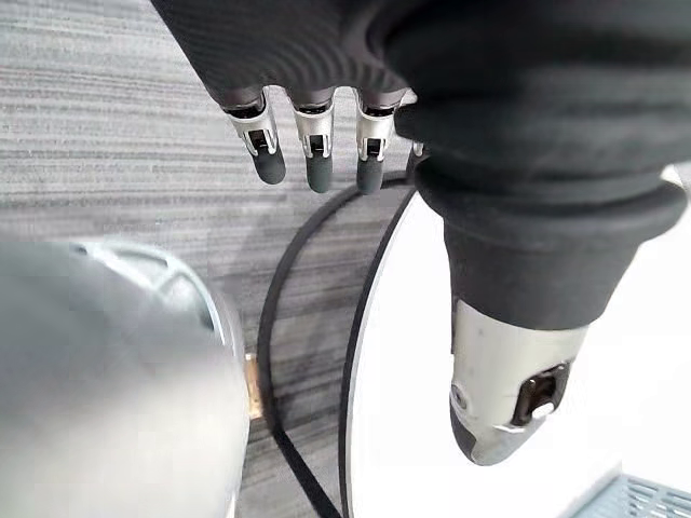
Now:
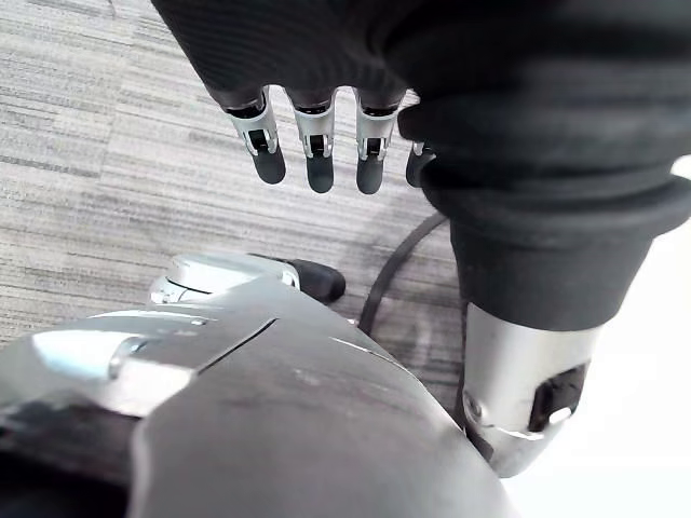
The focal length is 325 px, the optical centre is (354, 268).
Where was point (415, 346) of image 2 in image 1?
[314, 359]
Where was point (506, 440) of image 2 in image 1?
moved
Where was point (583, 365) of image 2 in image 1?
on the gripper
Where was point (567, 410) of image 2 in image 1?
on the gripper
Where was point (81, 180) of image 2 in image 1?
out of view
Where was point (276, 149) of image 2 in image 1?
on the gripper
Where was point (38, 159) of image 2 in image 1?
out of view
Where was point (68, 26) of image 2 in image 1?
out of view
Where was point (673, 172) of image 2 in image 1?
on the gripper
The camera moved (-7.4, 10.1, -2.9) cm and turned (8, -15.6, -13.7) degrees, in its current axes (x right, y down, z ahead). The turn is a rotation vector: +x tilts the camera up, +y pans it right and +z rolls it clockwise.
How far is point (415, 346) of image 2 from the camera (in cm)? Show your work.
Same point in image 1: (314, 359)
Lens distortion: small
With the camera's turn undone = (314, 359) rotated by (-8, 15.6, 13.7) degrees = (375, 407)
Disparity in y = 407 - 346 = 61 px
Pixels from centre = 407 - 268 = 139 px
Depth = (focal length * move down - pixels from centre * move ahead) / disparity = (325 * 10.1 - 139 * (-2.9)) / 61 = (3282.5 - (-403.1)) / 61 = 3685.6 / 61 = 60.4 cm
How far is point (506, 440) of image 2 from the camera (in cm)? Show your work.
Same point in image 1: it moved, so can't triangulate
Estimated depth ~ 8.3 cm
